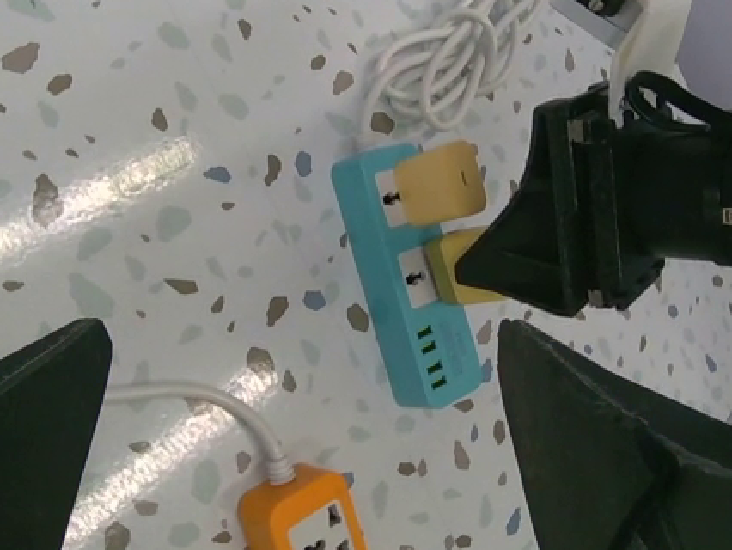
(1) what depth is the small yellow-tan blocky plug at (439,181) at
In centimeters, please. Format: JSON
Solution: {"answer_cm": 37.7}
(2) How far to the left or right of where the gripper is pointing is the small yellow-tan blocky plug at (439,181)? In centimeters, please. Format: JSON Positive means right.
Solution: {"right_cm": 6.6}
